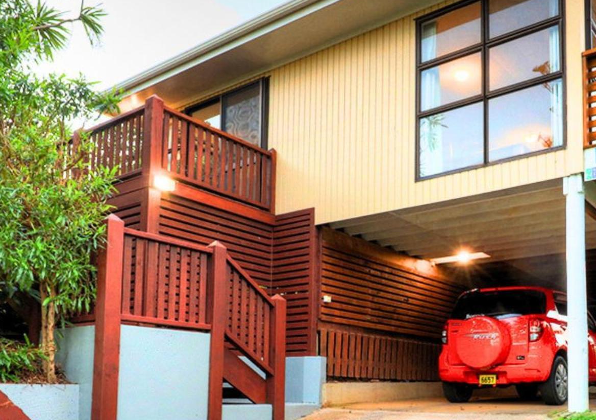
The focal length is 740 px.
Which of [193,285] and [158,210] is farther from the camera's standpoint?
[158,210]

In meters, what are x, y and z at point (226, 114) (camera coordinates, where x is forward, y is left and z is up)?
(13.10, 1.26, 1.68)

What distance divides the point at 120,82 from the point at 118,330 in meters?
7.87

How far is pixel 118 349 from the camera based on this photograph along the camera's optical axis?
6.88 metres

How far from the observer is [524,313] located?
969 cm

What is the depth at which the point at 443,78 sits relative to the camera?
9.92 m

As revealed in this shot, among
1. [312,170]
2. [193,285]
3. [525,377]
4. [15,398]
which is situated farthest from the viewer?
[312,170]

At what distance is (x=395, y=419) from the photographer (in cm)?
843

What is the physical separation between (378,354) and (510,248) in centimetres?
290

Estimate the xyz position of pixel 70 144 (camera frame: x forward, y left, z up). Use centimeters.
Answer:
(888, 269, 78)

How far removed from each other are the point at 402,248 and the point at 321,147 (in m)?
2.50

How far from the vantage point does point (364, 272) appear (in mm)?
11908

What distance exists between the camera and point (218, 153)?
35.8 feet

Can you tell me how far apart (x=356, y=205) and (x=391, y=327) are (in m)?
2.78

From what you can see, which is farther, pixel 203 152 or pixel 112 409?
pixel 203 152

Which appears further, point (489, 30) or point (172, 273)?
point (489, 30)

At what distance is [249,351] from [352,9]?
16.5 feet

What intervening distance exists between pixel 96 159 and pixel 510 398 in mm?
7817

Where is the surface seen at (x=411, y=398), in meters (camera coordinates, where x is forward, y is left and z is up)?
(12.43, -1.88, -3.12)

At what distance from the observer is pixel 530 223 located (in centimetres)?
1081

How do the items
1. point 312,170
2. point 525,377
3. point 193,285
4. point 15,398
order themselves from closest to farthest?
1. point 15,398
2. point 193,285
3. point 525,377
4. point 312,170

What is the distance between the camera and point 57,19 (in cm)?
858

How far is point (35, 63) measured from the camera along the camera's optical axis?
784 cm
